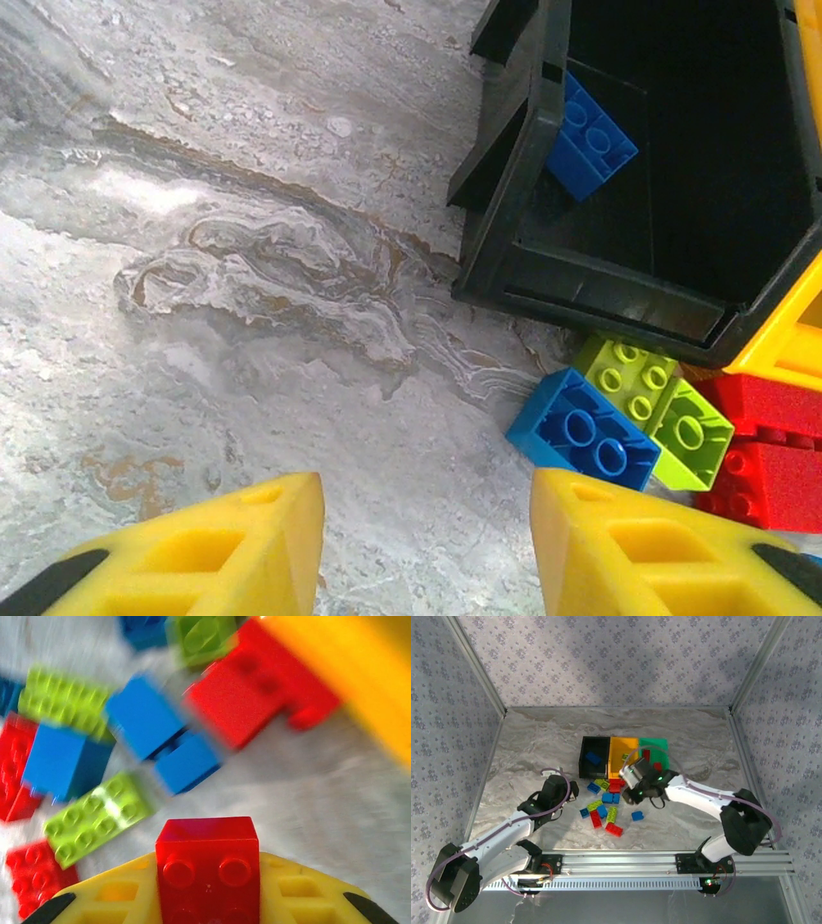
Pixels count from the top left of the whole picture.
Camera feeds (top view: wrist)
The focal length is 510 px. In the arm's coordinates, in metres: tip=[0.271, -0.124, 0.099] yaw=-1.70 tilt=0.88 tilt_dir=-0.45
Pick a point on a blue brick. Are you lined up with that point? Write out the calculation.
Blue brick: pixel (585, 428)
Spot straight below the gripper: (333, 502)
Error right in the picture ≈ 0.088 m
Error up in the picture ≈ 0.026 m
Picture right, in the arm's axes = (cos(yaw), sin(yaw)) = (cos(-1.70), sin(-1.70)) = (-0.129, -0.992)
Picture up, in the arm's axes = (-sin(yaw), cos(yaw)) = (0.992, -0.129)
Move = error right × picture right + error up × picture up = 0.088 × (-0.129, -0.992) + 0.026 × (0.992, -0.129) = (0.014, -0.091) m
Goal = tip + move = (0.271, -0.124) + (0.014, -0.091) = (0.285, -0.215) m
Distance to move = √(0.014² + (-0.091)²) = 0.092 m
Lined up (within 0.02 m)? 0.092 ≥ 0.02, so no
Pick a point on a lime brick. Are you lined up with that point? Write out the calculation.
Lime brick: pixel (654, 400)
Spot straight below the gripper: (333, 502)
Error right in the picture ≈ 0.122 m
Error up in the picture ≈ 0.038 m
Picture right, in the arm's axes = (cos(yaw), sin(yaw)) = (cos(-1.70), sin(-1.70)) = (-0.129, -0.992)
Picture up, in the arm's axes = (-sin(yaw), cos(yaw)) = (0.992, -0.129)
Move = error right × picture right + error up × picture up = 0.122 × (-0.129, -0.992) + 0.038 × (0.992, -0.129) = (0.022, -0.126) m
Goal = tip + move = (0.271, -0.124) + (0.022, -0.126) = (0.293, -0.250) m
Distance to move = √(0.022² + (-0.126)²) = 0.128 m
Lined up (within 0.02 m)? 0.128 ≥ 0.02, so no
